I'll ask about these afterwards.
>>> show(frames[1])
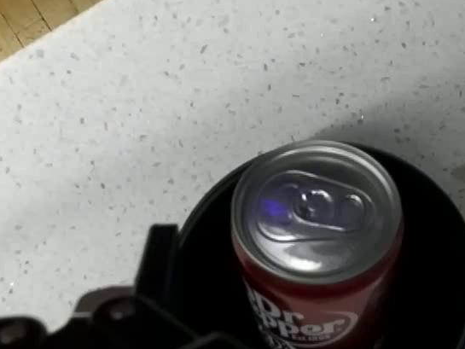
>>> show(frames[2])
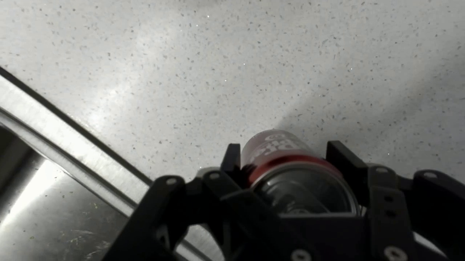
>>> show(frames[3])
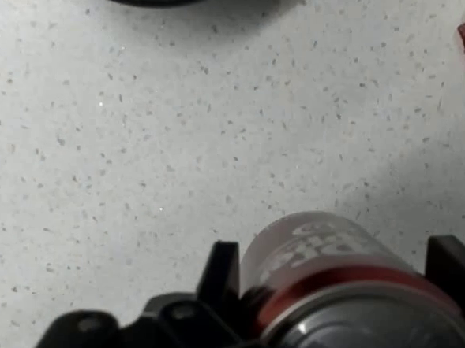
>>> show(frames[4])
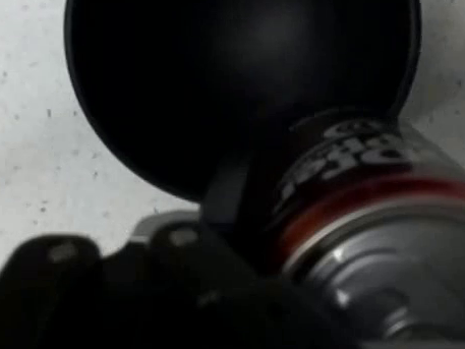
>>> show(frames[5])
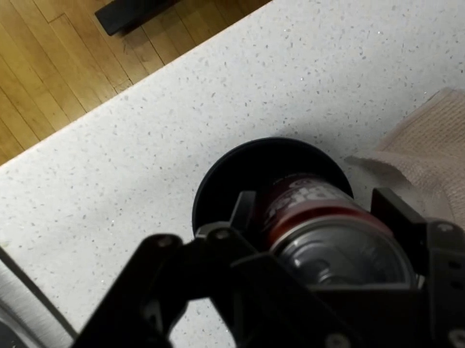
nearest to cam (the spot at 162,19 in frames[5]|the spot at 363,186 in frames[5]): The spot at 363,186 in frames[5].
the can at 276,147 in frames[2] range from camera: 15.4 cm.
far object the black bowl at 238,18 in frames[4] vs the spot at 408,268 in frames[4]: The black bowl at 238,18 in frames[4].
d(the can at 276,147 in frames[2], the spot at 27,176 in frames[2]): 26.3 cm.
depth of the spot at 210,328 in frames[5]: 34.8 cm.
